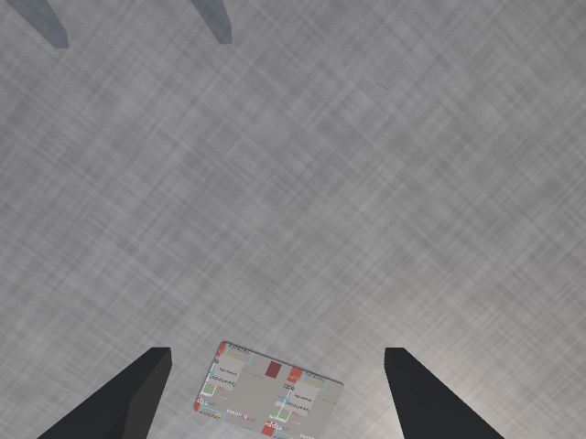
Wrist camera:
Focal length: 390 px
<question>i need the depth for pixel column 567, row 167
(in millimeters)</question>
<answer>approximately 229 mm</answer>
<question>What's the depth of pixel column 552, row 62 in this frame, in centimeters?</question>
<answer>approximately 21.5 cm</answer>
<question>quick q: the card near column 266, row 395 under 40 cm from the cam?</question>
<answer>yes</answer>
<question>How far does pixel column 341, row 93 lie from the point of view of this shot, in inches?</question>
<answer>approximately 8.4 in</answer>
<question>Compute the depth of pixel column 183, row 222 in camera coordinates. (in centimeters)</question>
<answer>approximately 22.7 cm</answer>
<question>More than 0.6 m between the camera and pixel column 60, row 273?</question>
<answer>no</answer>
